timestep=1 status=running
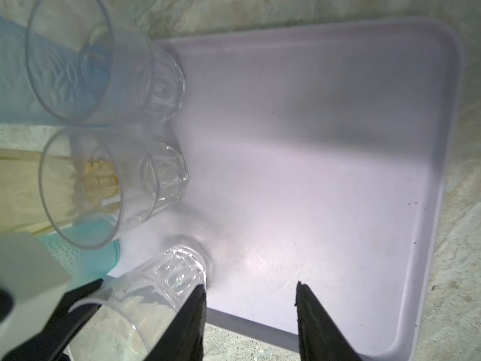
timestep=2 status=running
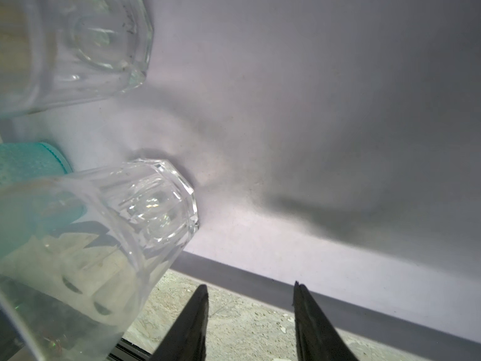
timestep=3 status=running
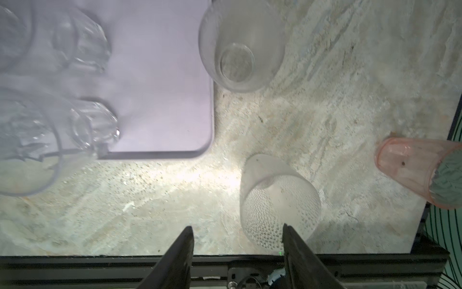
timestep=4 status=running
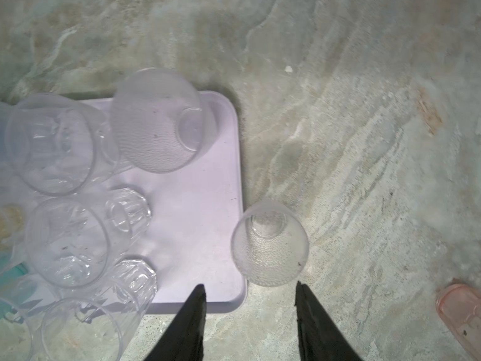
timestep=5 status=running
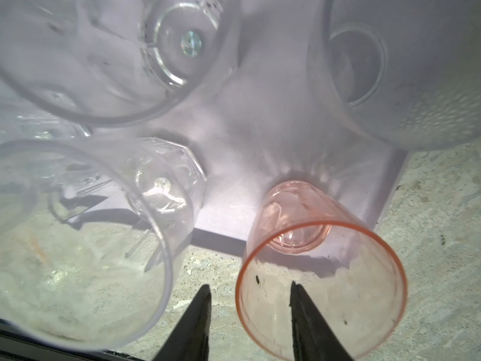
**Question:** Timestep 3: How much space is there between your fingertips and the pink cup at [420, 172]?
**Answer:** 228 mm.

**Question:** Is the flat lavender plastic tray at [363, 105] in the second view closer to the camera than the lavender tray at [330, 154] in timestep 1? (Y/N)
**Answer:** Y.

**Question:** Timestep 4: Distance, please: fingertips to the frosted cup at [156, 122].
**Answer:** 137 mm.

